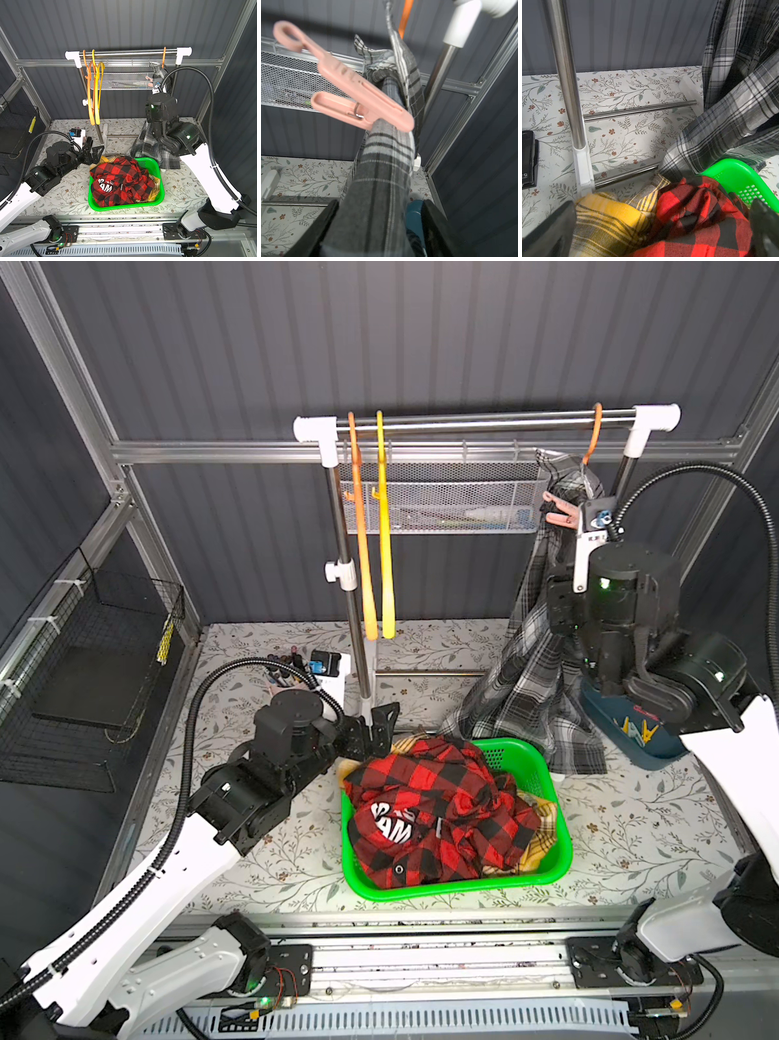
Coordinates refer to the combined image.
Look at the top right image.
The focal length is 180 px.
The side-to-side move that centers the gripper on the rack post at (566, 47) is 11.0 cm to the left.
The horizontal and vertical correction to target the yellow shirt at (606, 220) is 7.6 cm to the left and 14.9 cm down.
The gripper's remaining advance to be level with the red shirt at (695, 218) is 8.9 cm.
